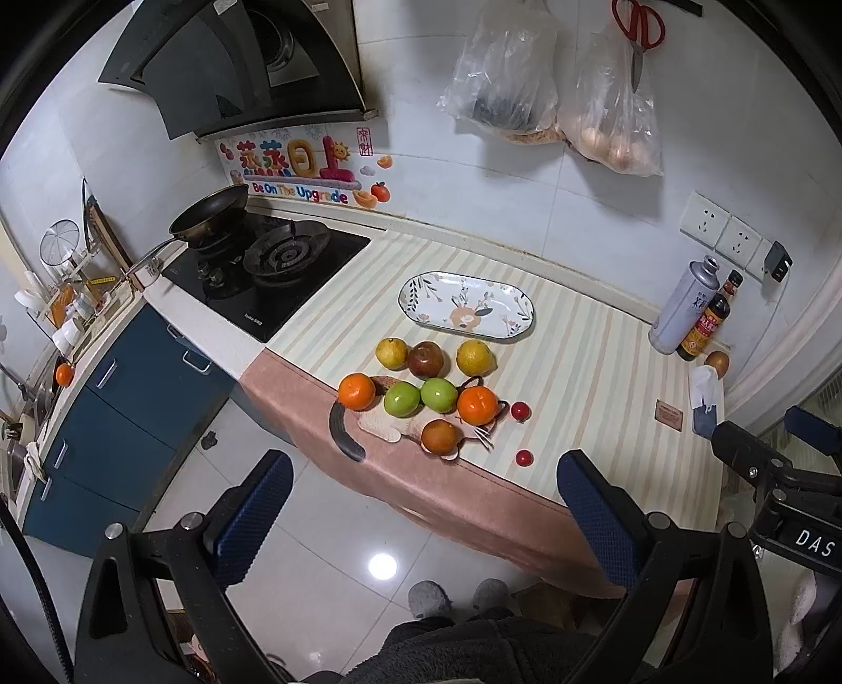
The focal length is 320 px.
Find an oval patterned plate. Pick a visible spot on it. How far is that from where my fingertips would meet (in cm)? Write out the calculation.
Where the fingertips would meet: pixel (422, 441), depth ~ 13.1 cm
Oval patterned plate: pixel (454, 302), depth ~ 67.4 cm
Forward = object depth - fingertip depth = 67.4 - 13.1 = 54.3 cm
Right of the fingertips ~ 6.5 cm
Down from the fingertips ~ -15.1 cm
Total distance = sqrt(forward**2 + right**2 + down**2) = sqrt(54.3**2 + 6.5**2 + (-15.1)**2) = 56.7 cm
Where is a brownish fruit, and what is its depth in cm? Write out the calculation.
Pixel: (425, 362)
Edges: (412, 373), (439, 347)
Size in pixels = sqrt((439 - 412)**2 + (373 - 347)**2) = 37 px
Real size ~ 6.3 cm
Distance from the camera = focal length * real size / size in pixels = 320 * 6.3 / 37 = 54.5 cm
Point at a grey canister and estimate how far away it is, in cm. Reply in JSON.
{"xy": [697, 288], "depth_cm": 43.6}
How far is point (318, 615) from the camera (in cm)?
89.5
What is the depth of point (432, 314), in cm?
65.7
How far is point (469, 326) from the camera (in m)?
0.633
